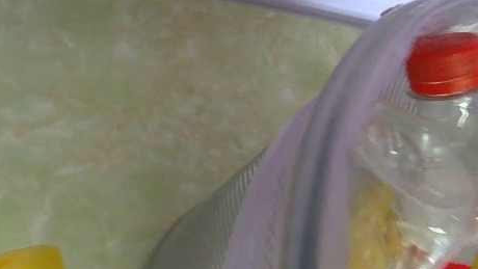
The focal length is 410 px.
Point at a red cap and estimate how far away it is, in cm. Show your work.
Pixel: (445, 65)
Edges: (443, 34), (448, 94)
Size in the image = √((448 - 443)² + (94 - 34)²) = 60 px
Physical size ≈ 2.3 cm
Depth = focal length × physical size / size in the image = 410 × 2.3 / 60 = 15.7 cm
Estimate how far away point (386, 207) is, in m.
0.155
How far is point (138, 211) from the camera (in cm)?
34.6
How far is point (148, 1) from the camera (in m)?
0.431
